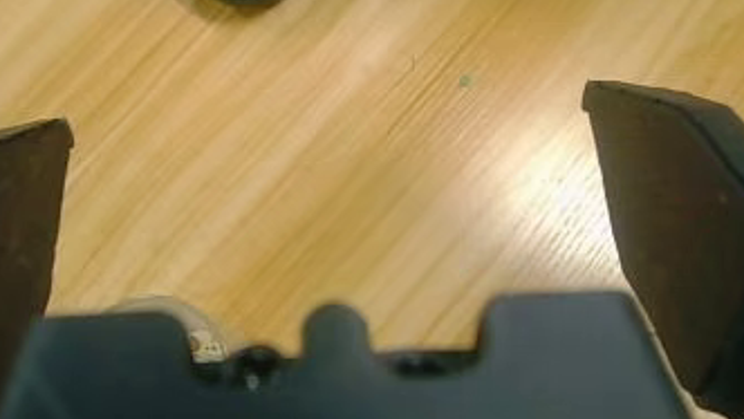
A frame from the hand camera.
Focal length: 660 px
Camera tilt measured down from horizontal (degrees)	78°
